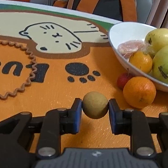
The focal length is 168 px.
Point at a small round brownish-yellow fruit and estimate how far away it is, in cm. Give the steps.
Location: (95, 104)
Opposite edges: (94, 119), (95, 91)
Size in pixels = √((95 − 94)² + (119 − 91)²) = 28 px
True size ≈ 2.5 cm
Depth = focal length × true size ÷ size in pixels = 168 × 2.5 ÷ 28 = 15.0 cm
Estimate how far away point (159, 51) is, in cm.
26.0
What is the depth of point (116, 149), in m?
0.061
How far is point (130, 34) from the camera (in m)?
0.342
